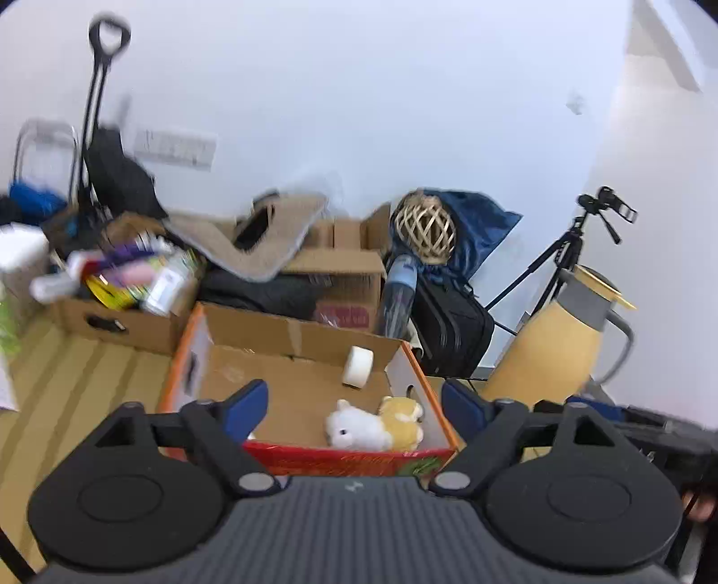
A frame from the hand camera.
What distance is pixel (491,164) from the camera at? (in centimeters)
About 103 cm
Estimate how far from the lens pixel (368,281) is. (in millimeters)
About 705 mm
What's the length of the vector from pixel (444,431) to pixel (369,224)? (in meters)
About 0.63 m
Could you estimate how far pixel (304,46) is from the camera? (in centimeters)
About 74 cm
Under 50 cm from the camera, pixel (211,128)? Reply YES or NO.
NO
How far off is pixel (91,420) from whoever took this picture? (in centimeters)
About 28 cm
